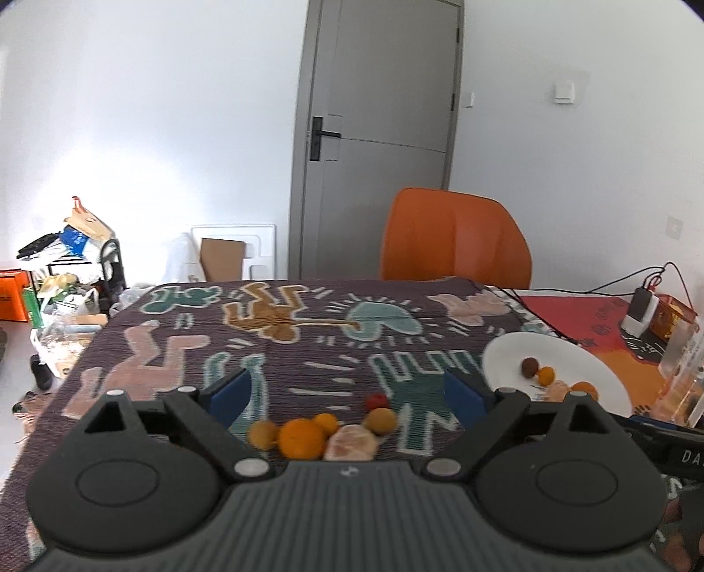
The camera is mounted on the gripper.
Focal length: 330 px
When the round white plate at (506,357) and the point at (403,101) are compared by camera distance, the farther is the point at (403,101).
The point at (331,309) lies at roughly forty-eight centimetres from the camera.
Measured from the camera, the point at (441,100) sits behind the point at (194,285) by one hundred four centimetres.
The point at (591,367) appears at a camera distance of thirty-four centimetres.
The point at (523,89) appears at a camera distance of one hundred six centimetres.
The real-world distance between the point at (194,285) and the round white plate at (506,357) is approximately fifty centimetres.
